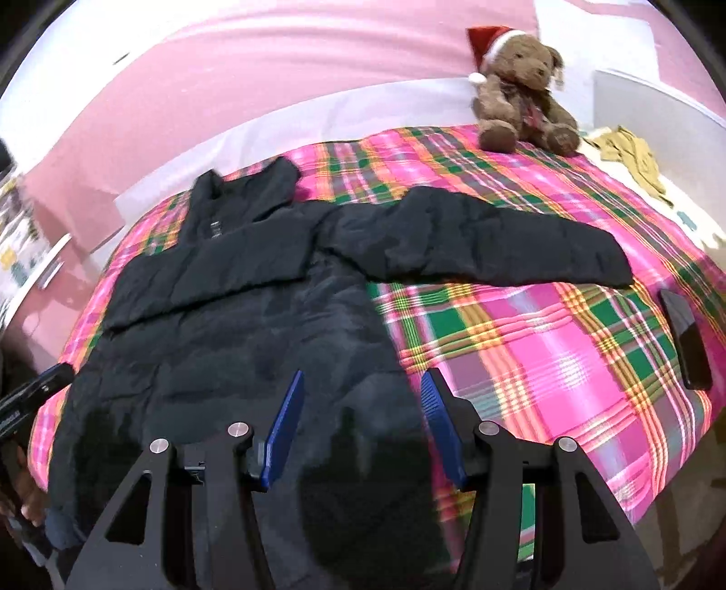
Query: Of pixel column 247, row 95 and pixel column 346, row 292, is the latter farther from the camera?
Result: no
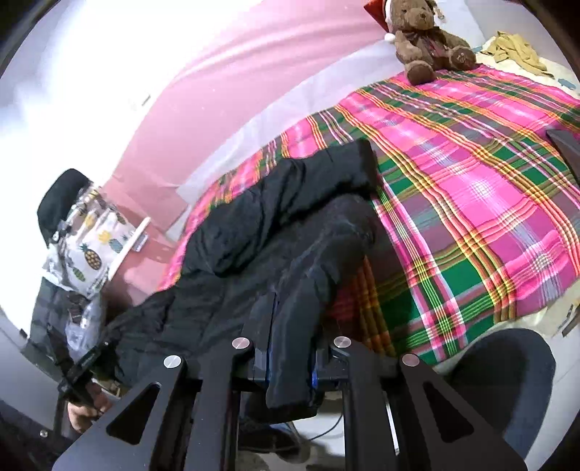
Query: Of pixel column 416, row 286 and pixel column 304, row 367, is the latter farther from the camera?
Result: no
